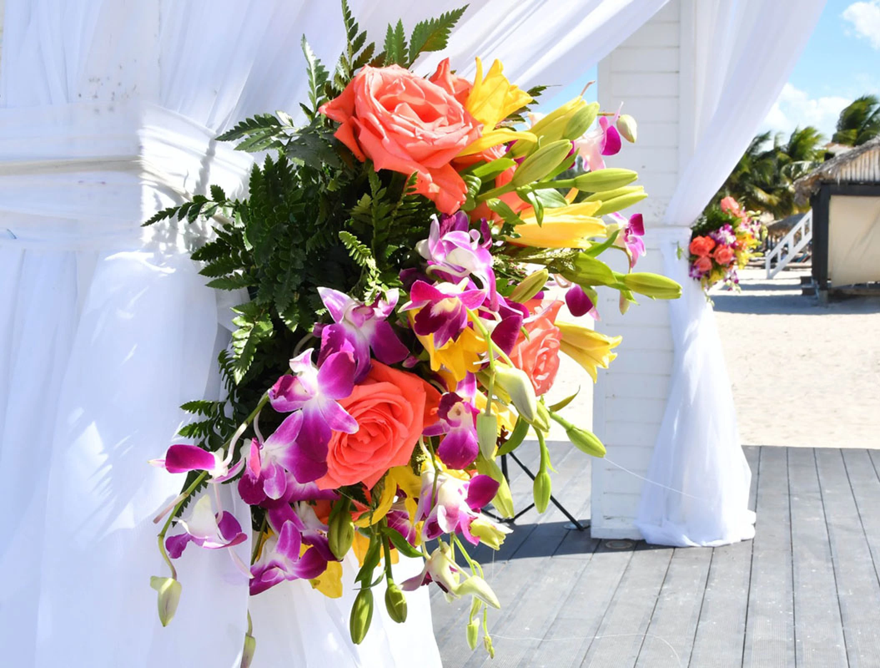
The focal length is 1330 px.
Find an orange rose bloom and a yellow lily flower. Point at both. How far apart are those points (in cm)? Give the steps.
Orange rose bloom: at (406, 129), depth ≈ 102.9 cm
Yellow lily flower: at (561, 227), depth ≈ 110.6 cm
Difference across the image ≈ 14.5 cm
Depth difference = 110.6 - 102.9 = 7.7 cm
Distance = sqrt(difference across the image^2 + depth difference^2) = sqrt(14.5^2 + 7.7^2) = 16.4 cm
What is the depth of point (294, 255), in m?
1.07
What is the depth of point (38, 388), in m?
1.20
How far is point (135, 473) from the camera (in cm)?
111.4
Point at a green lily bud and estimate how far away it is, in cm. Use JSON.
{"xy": [604, 180], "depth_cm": 111.6}
